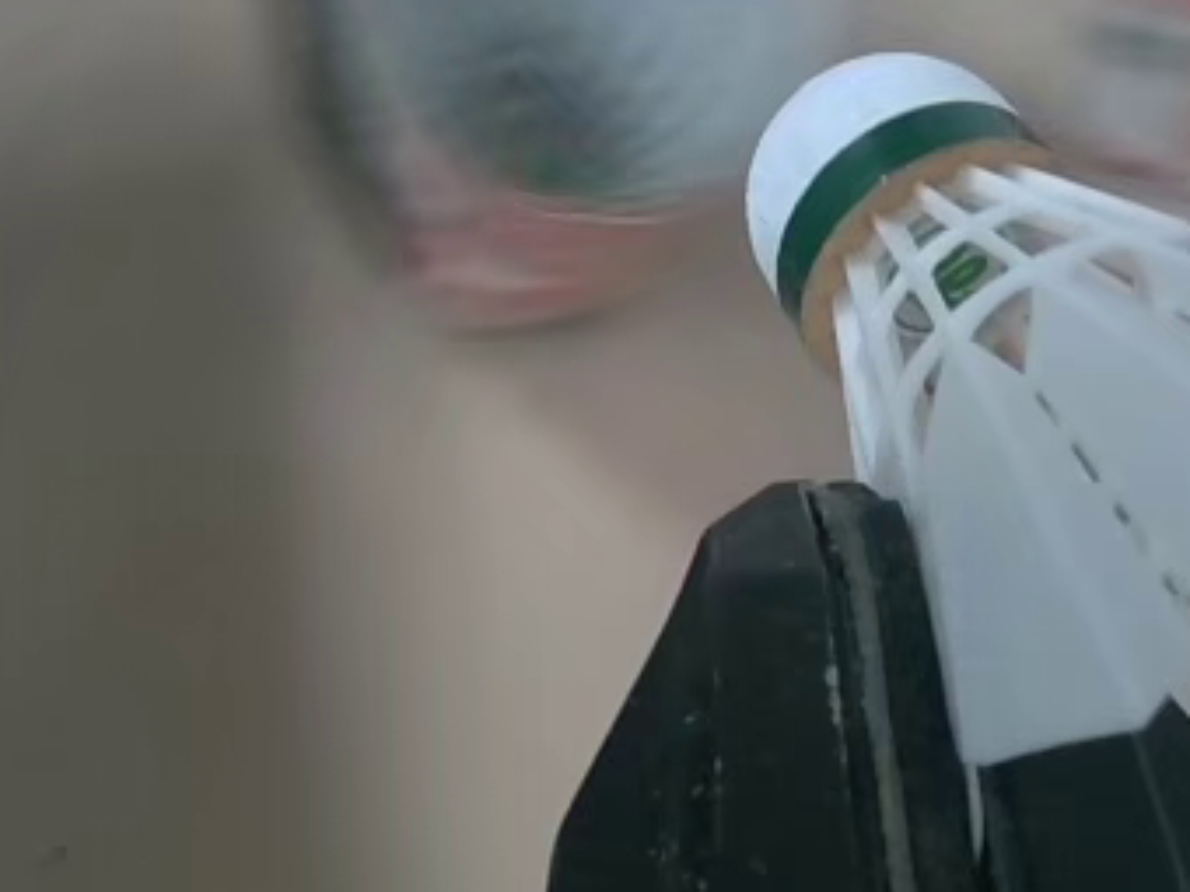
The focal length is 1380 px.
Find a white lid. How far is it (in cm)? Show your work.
Pixel: (866, 92)
Edge pixels: (749, 216), (954, 64)
Apparent size = √((954 - 749)² + (216 - 64)²) = 255 px
True size ≈ 2.2 cm
Distance from the camera = focal length × true size / apparent size = 1380 × 2.2 / 255 = 11.9 cm
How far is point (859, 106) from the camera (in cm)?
11.6
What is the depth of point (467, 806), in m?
0.232
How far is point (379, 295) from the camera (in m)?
0.314
